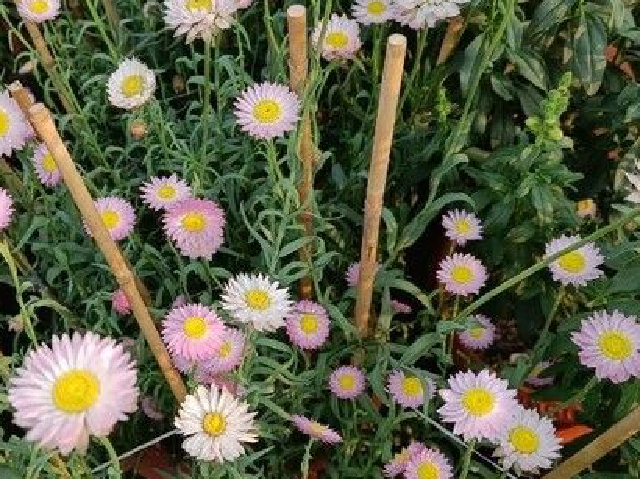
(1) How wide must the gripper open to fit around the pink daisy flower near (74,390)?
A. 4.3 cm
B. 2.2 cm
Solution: A. 4.3 cm
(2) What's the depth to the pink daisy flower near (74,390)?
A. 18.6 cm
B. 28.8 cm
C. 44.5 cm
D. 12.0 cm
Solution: C. 44.5 cm
